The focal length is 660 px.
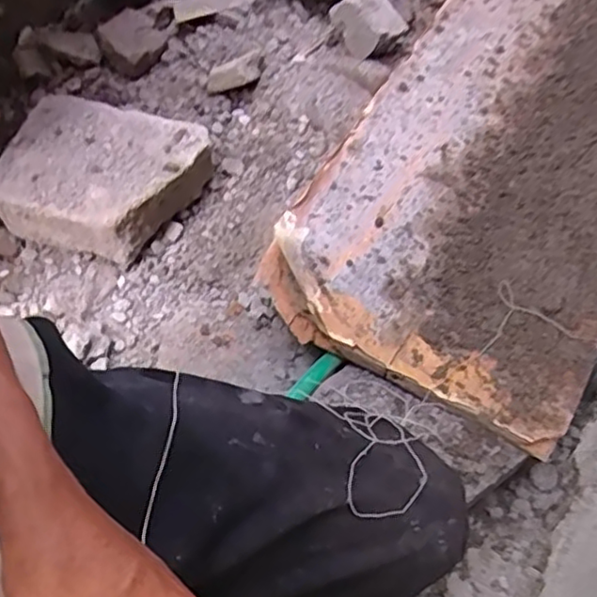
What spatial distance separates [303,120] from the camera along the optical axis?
1033 mm

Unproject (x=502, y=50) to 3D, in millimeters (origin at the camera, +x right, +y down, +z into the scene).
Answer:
(277, -330, 981)

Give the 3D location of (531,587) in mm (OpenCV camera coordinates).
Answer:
(230, 285, 620)

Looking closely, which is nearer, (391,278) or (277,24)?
(391,278)

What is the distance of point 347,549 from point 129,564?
0.717 ft

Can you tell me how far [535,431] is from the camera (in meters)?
0.669

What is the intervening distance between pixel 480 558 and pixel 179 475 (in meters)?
0.373

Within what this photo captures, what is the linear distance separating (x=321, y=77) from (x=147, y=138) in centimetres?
31.7

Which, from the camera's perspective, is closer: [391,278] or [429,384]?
[429,384]

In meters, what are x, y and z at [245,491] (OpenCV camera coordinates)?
(-0.037, 0.134, 0.441)

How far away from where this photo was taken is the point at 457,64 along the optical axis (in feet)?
3.212

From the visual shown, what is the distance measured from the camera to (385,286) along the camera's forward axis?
2.507 feet

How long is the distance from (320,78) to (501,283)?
1.595 feet

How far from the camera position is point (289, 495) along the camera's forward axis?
1.454ft

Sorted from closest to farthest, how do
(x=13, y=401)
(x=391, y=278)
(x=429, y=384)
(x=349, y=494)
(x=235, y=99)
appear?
(x=13, y=401), (x=349, y=494), (x=429, y=384), (x=391, y=278), (x=235, y=99)

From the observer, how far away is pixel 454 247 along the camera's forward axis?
796 mm

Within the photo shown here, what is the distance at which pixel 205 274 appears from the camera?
0.885m

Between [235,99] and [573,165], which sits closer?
[573,165]

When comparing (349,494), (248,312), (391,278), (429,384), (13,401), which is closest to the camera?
(13,401)

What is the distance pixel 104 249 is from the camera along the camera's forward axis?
835 millimetres

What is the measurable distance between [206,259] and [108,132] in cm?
20.4

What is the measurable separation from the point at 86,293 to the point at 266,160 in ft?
1.051

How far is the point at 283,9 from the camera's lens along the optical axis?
1.171 m
